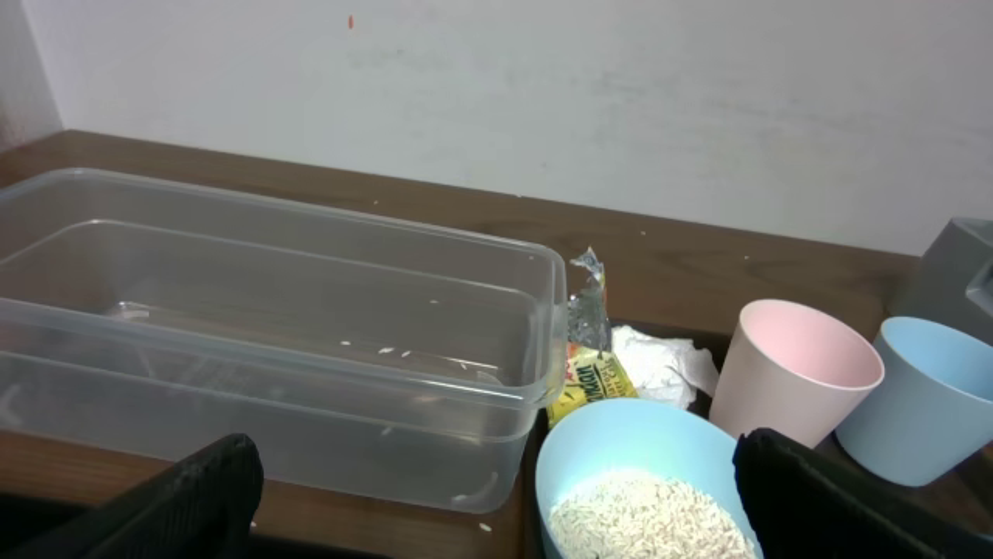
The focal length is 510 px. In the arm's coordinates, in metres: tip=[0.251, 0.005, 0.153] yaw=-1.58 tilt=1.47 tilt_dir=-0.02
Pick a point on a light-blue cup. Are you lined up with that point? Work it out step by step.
Light-blue cup: at (919, 426)
Where the gripper would land, going straight down: below the image
Offset right in the image: about 0.253 m
Offset up in the image: about 0.131 m
Image right, in the arm's axes = (cos(yaw), sin(yaw)) = (cos(-1.58), sin(-1.58)) = (-0.009, -1.000)
Image up, in the arm's axes = (-sin(yaw), cos(yaw)) = (1.000, -0.009)
Move = offset right * image right + offset up * image up = 0.253 * (-0.009, -1.000) + 0.131 * (1.000, -0.009) = (0.129, -0.254) m
New position = tip + move = (0.251, 0.005) + (0.129, -0.254) = (0.380, -0.249) m
Distance to move = sqrt(0.129^2 + (-0.254)^2) = 0.285 m
Lined up (within 0.02 m)? 0.285 >= 0.02, so no
